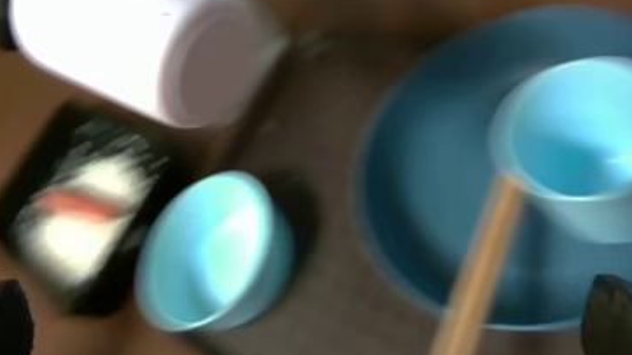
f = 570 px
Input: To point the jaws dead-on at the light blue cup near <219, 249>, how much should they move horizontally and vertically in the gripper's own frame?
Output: 6.3 cm to the left, then 22.0 cm down
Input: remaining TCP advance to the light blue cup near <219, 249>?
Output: approx. 30.7 cm
